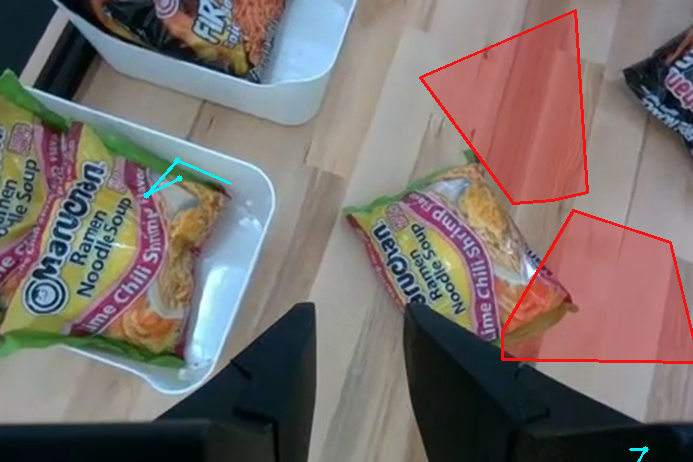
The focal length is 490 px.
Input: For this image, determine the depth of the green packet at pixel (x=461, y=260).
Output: 33.1 cm
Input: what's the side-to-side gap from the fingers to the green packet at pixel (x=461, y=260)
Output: 8.9 cm right
